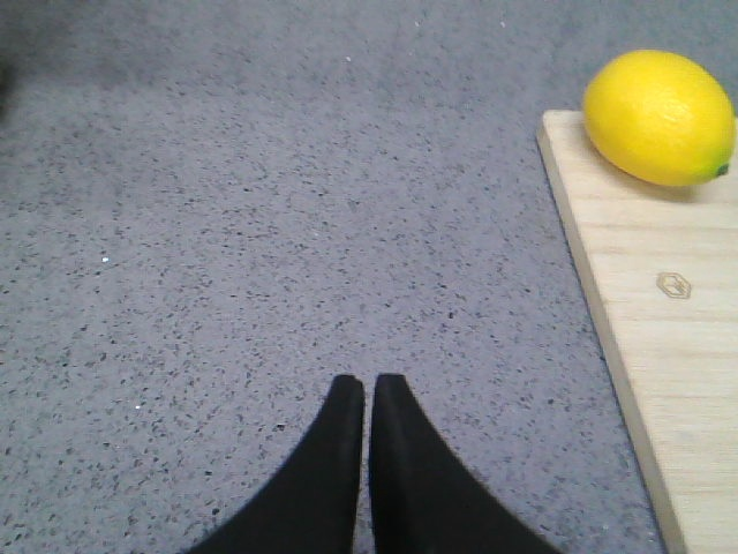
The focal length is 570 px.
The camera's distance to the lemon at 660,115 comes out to 29.9 cm.
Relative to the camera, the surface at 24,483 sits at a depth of 23.4 cm.
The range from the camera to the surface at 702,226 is 31.9 cm.
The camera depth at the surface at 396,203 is 34.2 cm.
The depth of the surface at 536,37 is 46.1 cm.
